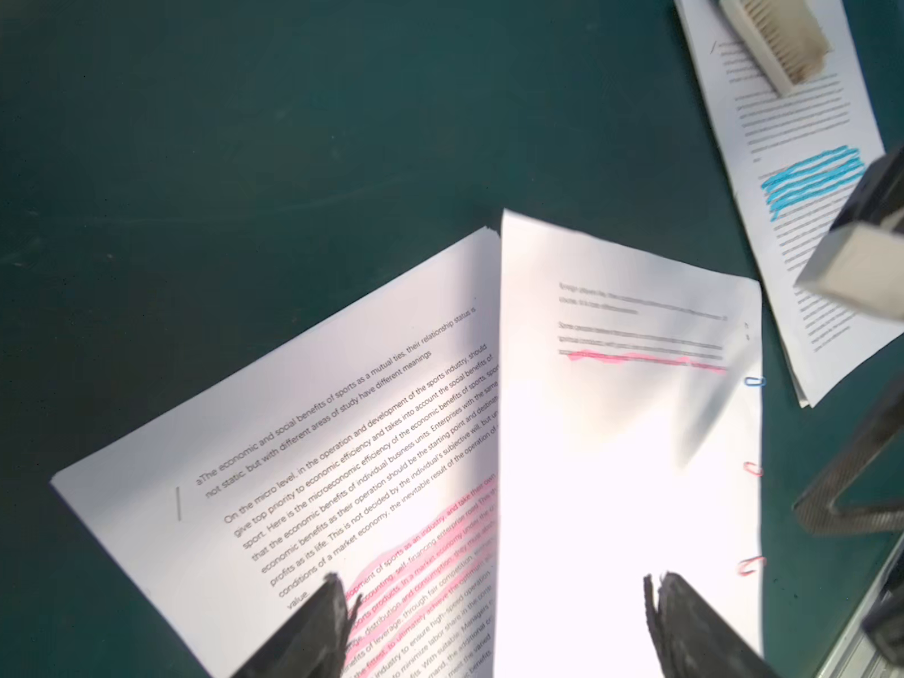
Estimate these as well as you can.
**Approach-axis distance from fingertips to the sheet at column 631, row 431, please. Report lengths in millimeters. Leave out the unit.**
131

**Tell me the sideways distance I'd have to cover to line up with the red paperclip at column 752, row 561. Report lengths in millimeters.**
176 to the right

**Is the sheet at column 631, row 431 leftward or rightward of the gripper?**
right

**How much farther forward along the tool axis is the red paperclip at column 752, row 561 than the fingertips in millimeters? Leave out the unit.**
119

